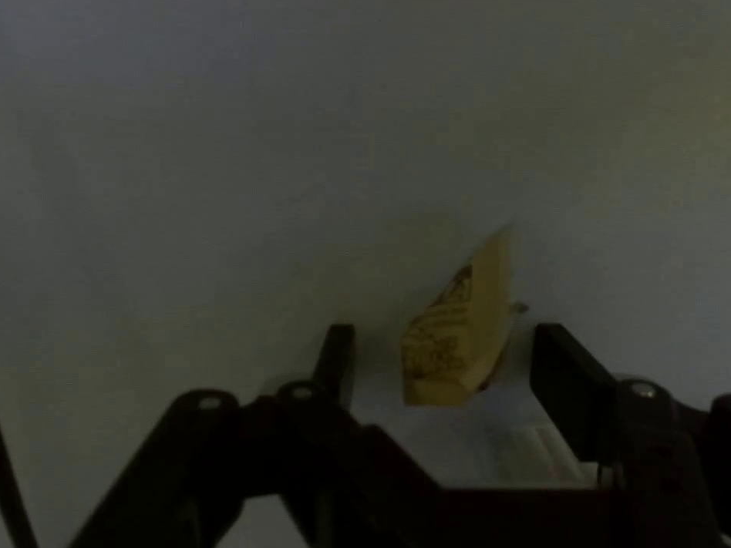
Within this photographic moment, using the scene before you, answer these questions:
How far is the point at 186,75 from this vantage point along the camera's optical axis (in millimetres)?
133

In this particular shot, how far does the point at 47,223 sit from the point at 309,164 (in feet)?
0.233

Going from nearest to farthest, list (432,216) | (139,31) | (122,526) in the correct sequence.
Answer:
1. (122,526)
2. (139,31)
3. (432,216)

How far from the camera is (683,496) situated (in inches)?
3.39

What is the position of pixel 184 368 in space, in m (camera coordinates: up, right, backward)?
(-0.028, -0.054, -0.167)

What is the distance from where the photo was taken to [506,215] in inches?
6.04

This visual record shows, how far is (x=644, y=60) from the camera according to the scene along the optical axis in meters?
0.139

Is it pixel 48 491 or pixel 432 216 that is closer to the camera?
pixel 432 216

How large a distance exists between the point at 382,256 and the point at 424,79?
1.85 inches

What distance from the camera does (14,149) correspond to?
0.449ft

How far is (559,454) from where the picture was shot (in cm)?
17.0

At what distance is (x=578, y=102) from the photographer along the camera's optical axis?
14.2 centimetres

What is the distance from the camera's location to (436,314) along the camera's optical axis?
0.476 feet

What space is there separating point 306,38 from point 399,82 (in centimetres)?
2.4

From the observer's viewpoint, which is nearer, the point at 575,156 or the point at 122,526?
the point at 122,526

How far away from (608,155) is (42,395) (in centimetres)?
17.5

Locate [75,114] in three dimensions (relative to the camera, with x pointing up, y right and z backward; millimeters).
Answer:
(39, -70, -135)

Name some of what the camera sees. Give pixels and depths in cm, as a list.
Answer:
- small crumpled yellow-brown paper wrapper (441, 347): 13.9 cm
